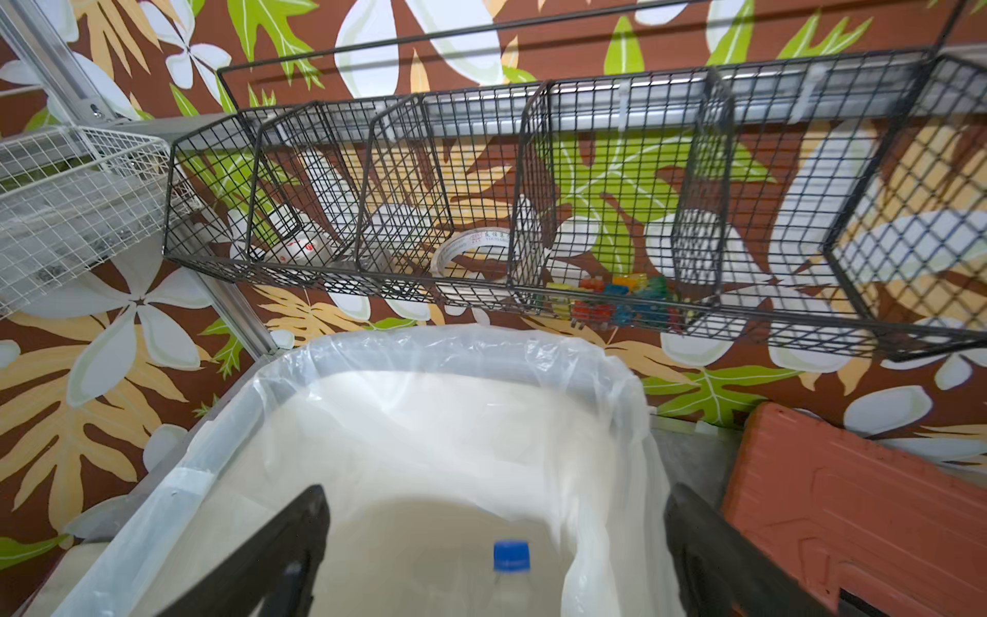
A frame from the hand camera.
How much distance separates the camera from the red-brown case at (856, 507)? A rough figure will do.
13 inches, roughly.
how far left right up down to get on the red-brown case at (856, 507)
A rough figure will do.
It needs 14 inches to the right and 9 inches down.
